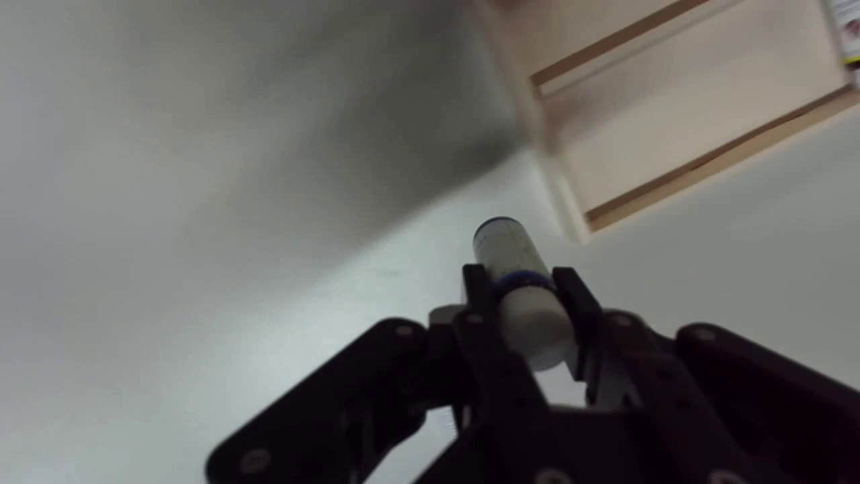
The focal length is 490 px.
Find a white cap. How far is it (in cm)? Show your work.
Location: (533, 314)
Endpoints: (518, 289), (554, 365)
Apparent size = √((554 − 518)² + (365 − 289)²) = 84 px
Real size ≈ 2.4 cm
Depth = focal length × real size ÷ apparent size = 490 × 2.4 ÷ 84 = 14.0 cm
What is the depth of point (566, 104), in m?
0.294
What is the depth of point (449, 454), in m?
0.086
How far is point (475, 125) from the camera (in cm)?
29.2
